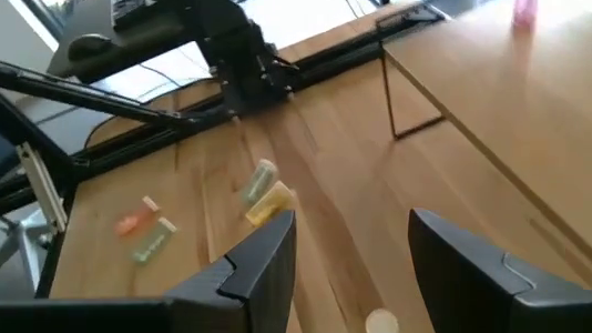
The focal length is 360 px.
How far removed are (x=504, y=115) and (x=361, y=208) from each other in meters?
0.208

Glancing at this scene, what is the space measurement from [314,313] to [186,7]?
2.639 feet

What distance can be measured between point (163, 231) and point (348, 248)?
0.859 ft

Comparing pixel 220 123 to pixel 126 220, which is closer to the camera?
pixel 126 220

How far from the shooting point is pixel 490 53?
34.7cm

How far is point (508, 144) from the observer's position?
0.263m

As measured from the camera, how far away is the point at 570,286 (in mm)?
58

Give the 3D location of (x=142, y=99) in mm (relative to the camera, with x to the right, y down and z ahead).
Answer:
(-340, -150, 825)

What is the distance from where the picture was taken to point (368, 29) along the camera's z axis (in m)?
0.733

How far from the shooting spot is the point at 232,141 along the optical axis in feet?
2.039

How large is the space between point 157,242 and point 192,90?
15.23 inches

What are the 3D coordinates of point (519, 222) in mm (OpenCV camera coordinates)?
(243, 61, 372)

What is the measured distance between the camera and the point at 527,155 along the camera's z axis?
0.823 ft

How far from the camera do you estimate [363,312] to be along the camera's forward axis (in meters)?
0.361

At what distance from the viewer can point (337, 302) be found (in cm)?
37.7

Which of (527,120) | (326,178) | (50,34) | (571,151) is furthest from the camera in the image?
(50,34)

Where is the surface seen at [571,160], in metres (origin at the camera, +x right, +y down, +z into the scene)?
(0.196, -0.004, 0.239)

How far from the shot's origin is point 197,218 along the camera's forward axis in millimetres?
524

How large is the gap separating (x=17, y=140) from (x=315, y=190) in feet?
1.573

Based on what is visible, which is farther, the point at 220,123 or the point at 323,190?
the point at 220,123

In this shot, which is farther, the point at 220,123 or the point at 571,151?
the point at 220,123

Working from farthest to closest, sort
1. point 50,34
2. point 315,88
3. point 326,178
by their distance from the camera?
1. point 50,34
2. point 315,88
3. point 326,178

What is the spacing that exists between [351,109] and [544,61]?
0.990 feet
